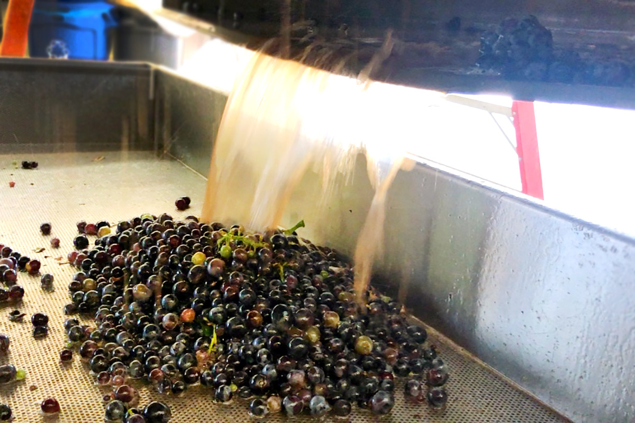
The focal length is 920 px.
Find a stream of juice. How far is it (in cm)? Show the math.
Pixel: (298, 143)
Endpoints: (218, 129), (399, 167)
Apparent size = sqrt((399 - 218)**2 + (167 - 129)**2) = 185 px
Physical size ~ 19.7 cm
Depth = focal length * physical size / apparent size = 920 * 19.7 / 185 = 98.0 cm
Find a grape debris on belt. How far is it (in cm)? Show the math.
Pixel: (238, 322)
Endpoints: (70, 287), (442, 363)
Apparent size = sqrt((442 - 70)**2 + (363 - 287)**2) = 380 px
Physical size ~ 34.1 cm
Depth = focal length * physical size / apparent size = 920 * 34.1 / 380 = 82.6 cm
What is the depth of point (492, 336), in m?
0.83
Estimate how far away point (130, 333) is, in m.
0.83
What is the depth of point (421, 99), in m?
0.91
